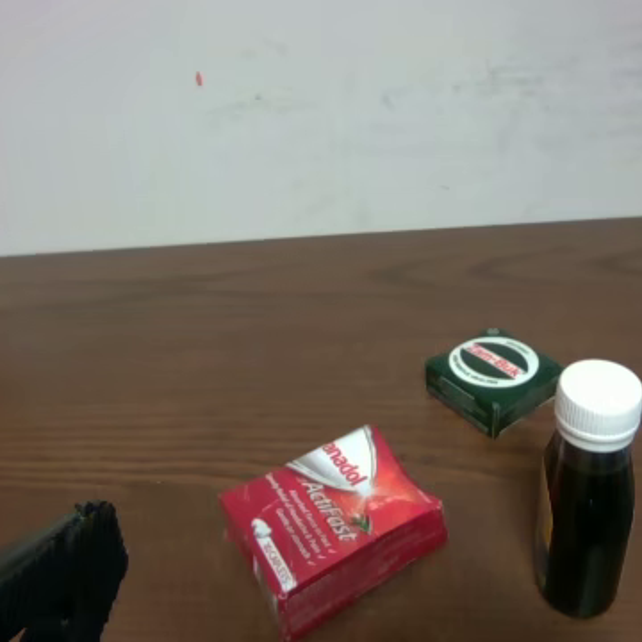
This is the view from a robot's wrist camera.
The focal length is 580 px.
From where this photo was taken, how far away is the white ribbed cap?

The z-distance from the camera to the white ribbed cap is 0.207 m.

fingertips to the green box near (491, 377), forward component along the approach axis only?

The axial distance from the jaws to the green box near (491, 377) is 0.235 m.

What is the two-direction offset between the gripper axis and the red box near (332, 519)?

The alignment correction needed for the red box near (332, 519) in the gripper frame is 0.022 m left and 0.124 m down.

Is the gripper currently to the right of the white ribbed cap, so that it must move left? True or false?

false

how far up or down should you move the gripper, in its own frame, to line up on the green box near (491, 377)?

The gripper's vertical error to the green box near (491, 377), expressed in its own frame, is 0.115 m down.

